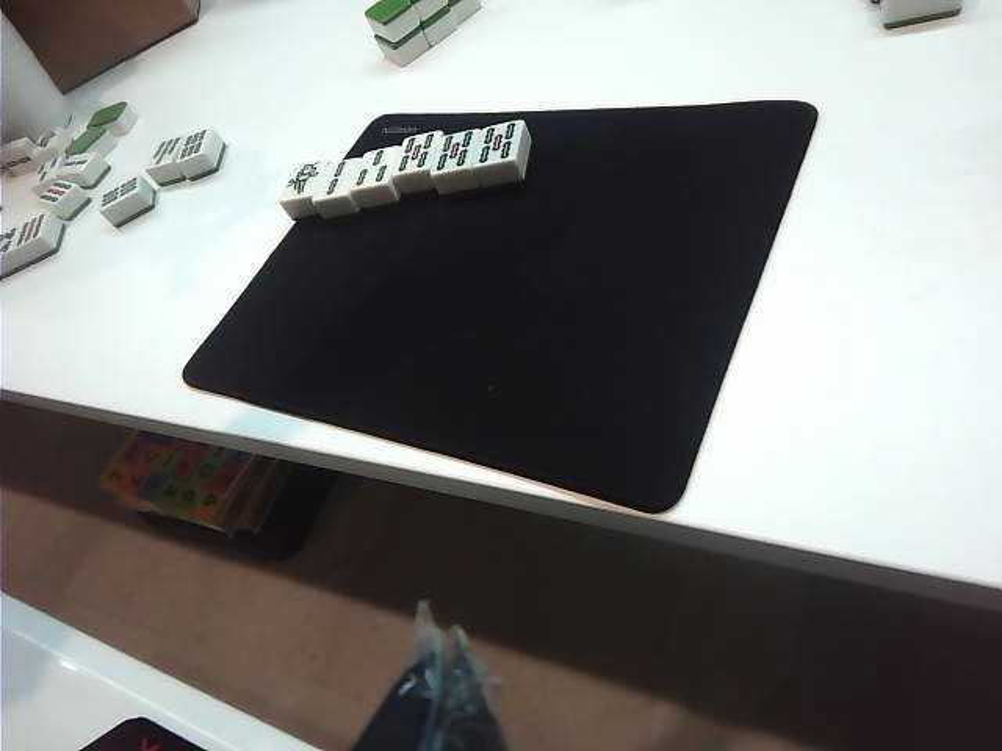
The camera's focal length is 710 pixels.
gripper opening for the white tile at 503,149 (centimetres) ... 4
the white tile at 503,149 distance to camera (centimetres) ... 48
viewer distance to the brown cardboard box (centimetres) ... 93
